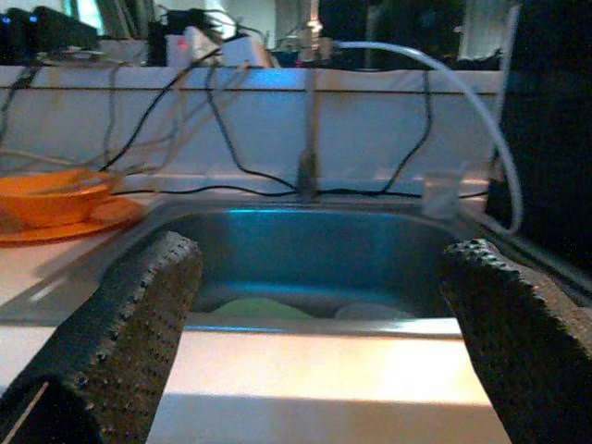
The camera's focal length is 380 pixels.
What's farther from the viewpoint: the spot at <512, 190> or the spot at <154, 222>?
The spot at <154, 222>.
What distance separates the spot at <447, 414> from the camera, in meters?
0.231 m.
Does the spot at <336, 292> sit beyond the 0.4 m mark from the camera? True or false?
True.
How far away does the spot at <347, 340> sit from the point where this was shot, in meters?
0.292 m.
Distance from camera: which is greater, the spot at <316, 145> or the spot at <573, 294>?
The spot at <316, 145>.
How far from the spot at <573, 294> is the spot at <336, 292>, in meters?
0.371 m.
